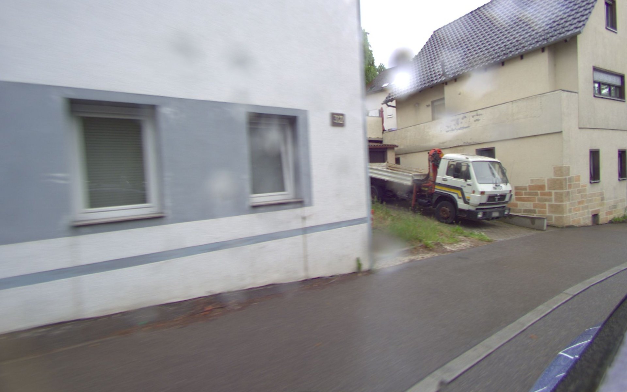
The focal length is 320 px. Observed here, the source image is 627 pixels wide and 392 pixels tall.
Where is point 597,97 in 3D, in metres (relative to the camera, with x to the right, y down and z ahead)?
(10.97, -3.47, 12.34)

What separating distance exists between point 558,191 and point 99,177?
13.8 metres

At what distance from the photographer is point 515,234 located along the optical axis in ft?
31.4

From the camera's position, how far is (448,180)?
10.9 m

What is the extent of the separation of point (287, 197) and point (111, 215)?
2.33m

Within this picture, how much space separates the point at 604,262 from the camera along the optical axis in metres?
6.48

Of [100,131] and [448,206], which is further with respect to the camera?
[448,206]

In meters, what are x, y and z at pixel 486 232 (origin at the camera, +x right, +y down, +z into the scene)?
(5.31, 1.16, 9.74)

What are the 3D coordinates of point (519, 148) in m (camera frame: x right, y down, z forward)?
(8.20, -1.65, 12.68)

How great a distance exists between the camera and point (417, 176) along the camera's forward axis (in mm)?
12138

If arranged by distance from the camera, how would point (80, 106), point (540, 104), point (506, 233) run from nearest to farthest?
point (80, 106)
point (506, 233)
point (540, 104)

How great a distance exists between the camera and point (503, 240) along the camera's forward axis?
8.52 m

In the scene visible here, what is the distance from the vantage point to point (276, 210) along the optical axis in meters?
4.63

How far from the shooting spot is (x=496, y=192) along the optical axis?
10.3 m

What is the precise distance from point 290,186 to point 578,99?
12.3 meters

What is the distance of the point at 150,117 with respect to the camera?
386cm

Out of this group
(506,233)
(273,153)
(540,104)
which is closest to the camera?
(273,153)

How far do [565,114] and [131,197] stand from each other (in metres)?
13.5

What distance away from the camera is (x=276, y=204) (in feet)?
15.1

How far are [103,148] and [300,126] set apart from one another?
256cm

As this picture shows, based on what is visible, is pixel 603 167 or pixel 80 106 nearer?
pixel 80 106

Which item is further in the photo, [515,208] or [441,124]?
[441,124]

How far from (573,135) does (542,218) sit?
338cm
